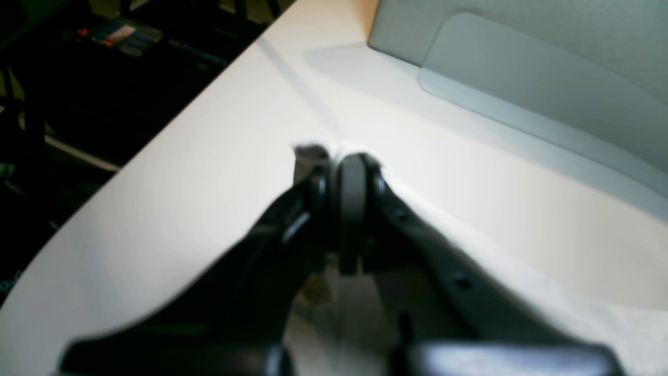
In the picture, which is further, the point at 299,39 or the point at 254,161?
the point at 299,39

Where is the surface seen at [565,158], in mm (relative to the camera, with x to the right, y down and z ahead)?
(351, -51, 437)

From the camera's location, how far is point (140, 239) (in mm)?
275

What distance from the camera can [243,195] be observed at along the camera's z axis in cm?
31.7

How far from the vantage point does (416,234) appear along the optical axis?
7.7 centimetres

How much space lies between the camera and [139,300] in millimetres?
246

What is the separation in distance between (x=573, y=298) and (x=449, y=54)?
14.99 inches

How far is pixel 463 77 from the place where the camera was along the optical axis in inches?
18.86

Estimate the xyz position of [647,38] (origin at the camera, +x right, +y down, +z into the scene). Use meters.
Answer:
(0.400, -0.198, 0.357)

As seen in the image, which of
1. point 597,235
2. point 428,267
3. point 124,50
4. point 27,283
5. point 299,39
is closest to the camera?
point 428,267

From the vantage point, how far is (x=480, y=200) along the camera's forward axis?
364 mm

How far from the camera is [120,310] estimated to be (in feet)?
0.787

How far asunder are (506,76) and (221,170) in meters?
0.453

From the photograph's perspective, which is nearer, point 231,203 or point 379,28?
point 231,203

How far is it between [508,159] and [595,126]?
0.605 ft

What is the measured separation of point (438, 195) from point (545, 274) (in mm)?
145

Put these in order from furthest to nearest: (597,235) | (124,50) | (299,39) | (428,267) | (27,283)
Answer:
(124,50) → (299,39) → (597,235) → (27,283) → (428,267)

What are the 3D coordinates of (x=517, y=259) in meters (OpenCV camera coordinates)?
(0.205, 0.078, 0.324)

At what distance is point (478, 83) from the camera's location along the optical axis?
477mm

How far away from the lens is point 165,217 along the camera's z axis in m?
0.290

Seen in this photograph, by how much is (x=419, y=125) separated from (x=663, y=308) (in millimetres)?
361

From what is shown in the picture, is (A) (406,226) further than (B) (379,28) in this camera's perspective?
No

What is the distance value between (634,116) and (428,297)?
579 mm
